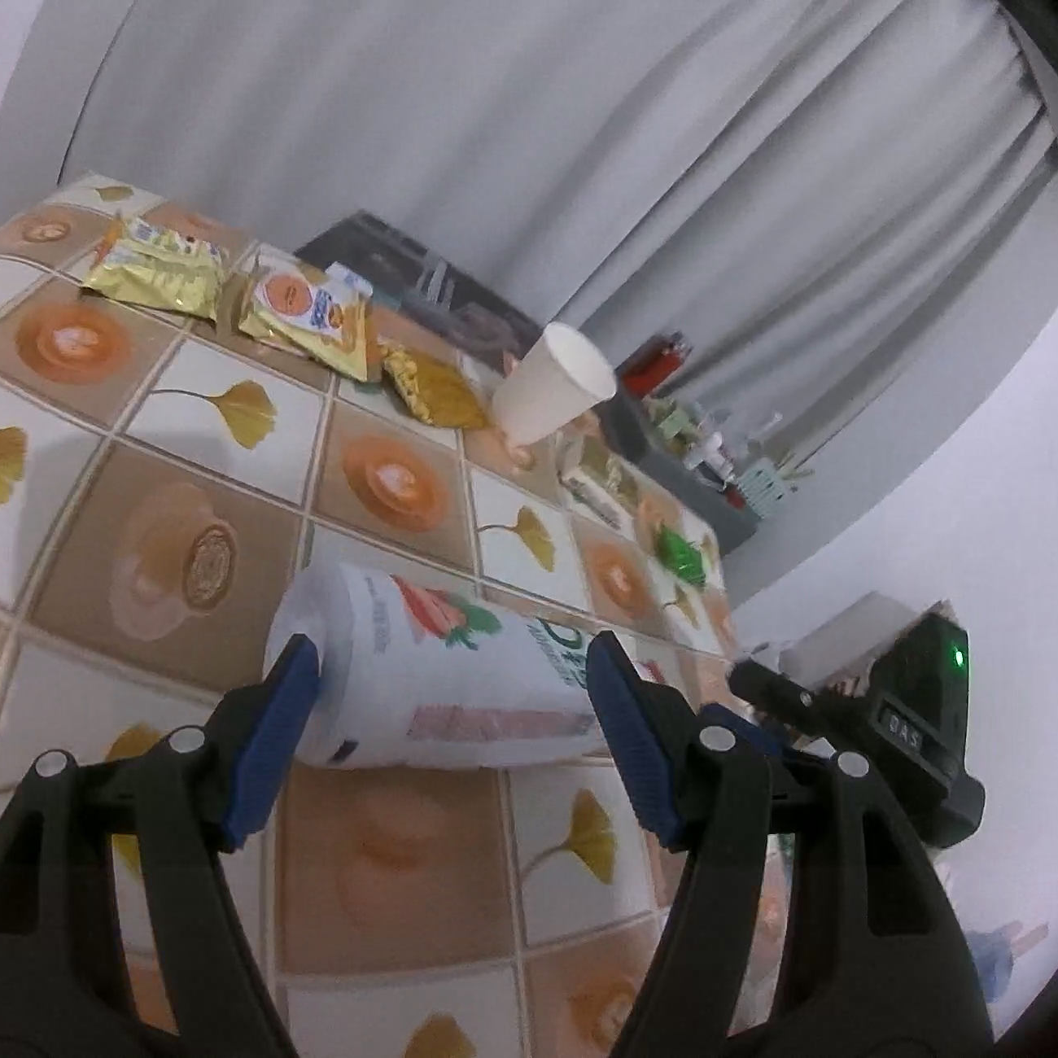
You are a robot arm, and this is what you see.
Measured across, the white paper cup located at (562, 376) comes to 6 centimeters.
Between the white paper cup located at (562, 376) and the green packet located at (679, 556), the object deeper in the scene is the green packet.
